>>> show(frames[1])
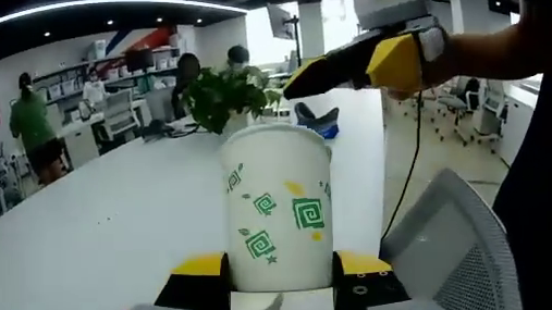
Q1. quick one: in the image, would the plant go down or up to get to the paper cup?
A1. down

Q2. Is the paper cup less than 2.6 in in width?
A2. yes

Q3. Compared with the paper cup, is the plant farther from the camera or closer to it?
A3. farther

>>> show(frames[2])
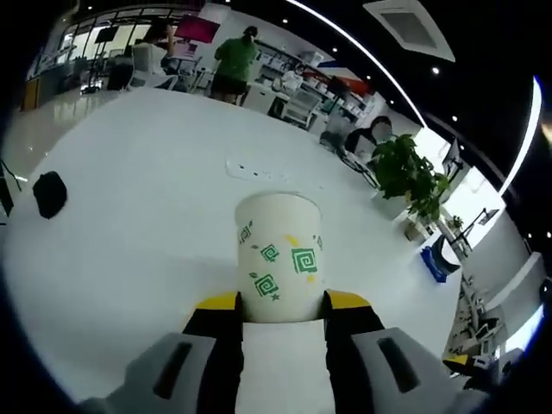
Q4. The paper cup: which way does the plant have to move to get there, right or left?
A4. left

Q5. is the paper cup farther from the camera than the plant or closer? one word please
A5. closer

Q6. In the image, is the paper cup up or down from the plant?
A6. down

